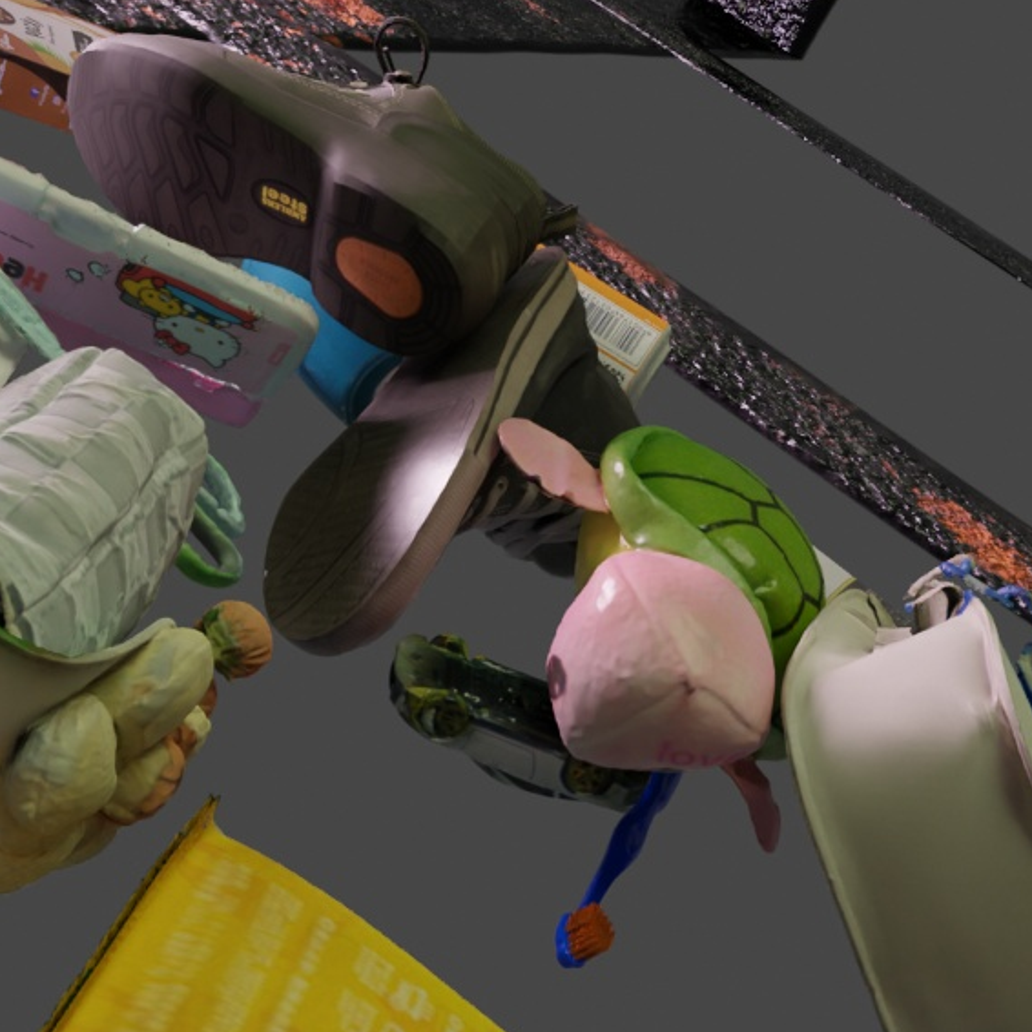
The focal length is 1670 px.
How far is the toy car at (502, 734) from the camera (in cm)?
61.9
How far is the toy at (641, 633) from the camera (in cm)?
63.1
